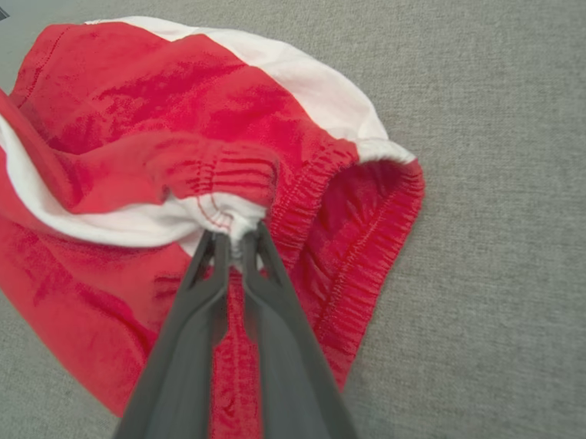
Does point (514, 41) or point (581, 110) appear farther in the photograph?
point (514, 41)

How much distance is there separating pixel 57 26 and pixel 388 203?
0.292 meters

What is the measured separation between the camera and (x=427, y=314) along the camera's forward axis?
152 mm

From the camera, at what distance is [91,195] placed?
0.124 meters

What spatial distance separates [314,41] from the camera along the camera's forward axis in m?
0.223

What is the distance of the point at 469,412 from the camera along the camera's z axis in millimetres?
138

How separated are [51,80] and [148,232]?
0.219 metres

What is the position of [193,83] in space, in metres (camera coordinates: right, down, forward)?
(-0.058, -0.081, 0.215)

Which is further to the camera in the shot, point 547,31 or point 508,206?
point 547,31

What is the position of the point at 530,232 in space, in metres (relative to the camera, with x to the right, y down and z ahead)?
(0.085, 0.005, 0.155)

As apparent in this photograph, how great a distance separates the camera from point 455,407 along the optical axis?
0.458 ft

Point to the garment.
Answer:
(160,133)

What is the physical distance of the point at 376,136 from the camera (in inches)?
6.75

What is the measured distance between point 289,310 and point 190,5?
29.3 cm

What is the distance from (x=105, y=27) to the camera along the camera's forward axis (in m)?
0.254

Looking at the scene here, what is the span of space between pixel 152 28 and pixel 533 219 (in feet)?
0.811

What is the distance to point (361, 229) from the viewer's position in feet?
0.546
